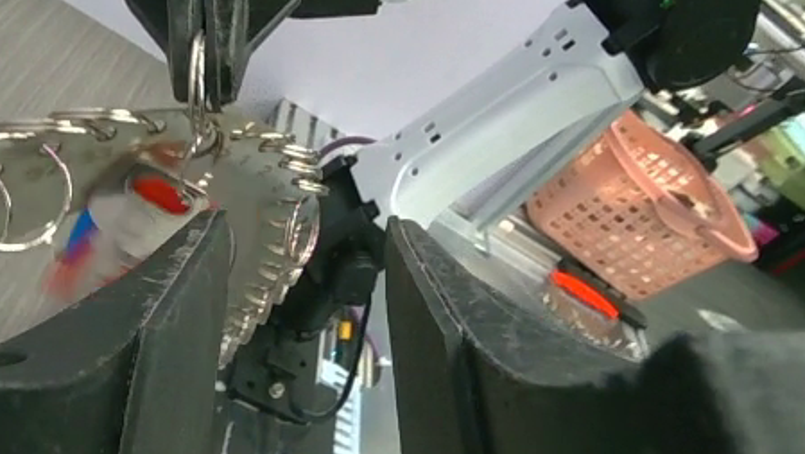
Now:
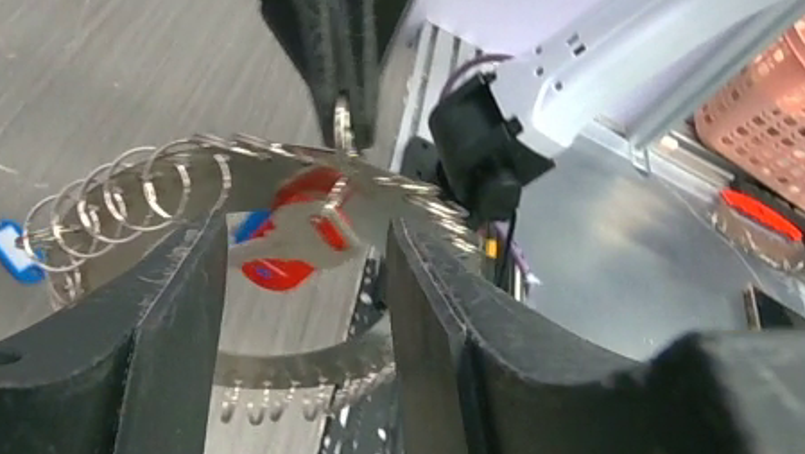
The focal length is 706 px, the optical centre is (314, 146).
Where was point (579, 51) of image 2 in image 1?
[435, 138]
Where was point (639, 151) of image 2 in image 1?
[480, 233]
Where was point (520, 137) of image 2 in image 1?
[377, 220]
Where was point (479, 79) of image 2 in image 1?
[341, 161]
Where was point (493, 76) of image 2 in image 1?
[355, 159]
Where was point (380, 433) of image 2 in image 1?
out of view
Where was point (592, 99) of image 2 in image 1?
[446, 186]
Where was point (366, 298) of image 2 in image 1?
[220, 386]
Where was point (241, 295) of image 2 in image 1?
hidden
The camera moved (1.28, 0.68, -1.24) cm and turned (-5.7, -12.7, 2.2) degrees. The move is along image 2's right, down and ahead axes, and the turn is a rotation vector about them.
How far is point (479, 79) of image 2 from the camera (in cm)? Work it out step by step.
In image 1: (341, 161)
Lens distortion: small
Without the rotation = (341, 161) rotated by (5.7, 12.7, -2.2) degrees = (501, 85)
Shift in x = 501 - 479 = 22 px
Pixels from centre = 501 - 314 = 187 px
Depth = (focal length * move right - pixels from centre * move ahead) / shift = (706 * 1.28 - 187 * (-1.24)) / 22 = (903.68 - (-231.88)) / 22 = 1135.56 / 22 = 51.6 cm
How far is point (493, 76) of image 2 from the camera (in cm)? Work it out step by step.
In image 1: (355, 159)
Lens distortion: small
Without the rotation = (355, 159) rotated by (5.7, 12.7, -2.2) degrees = (516, 83)
Shift in x = 516 - 493 = 23 px
Pixels from centre = 516 - 314 = 202 px
Depth = (focal length * move right - pixels from centre * move ahead) / shift = (706 * 1.28 - 202 * (-1.24)) / 23 = (903.68 - (-250.48)) / 23 = 1154.16 / 23 = 50.2 cm
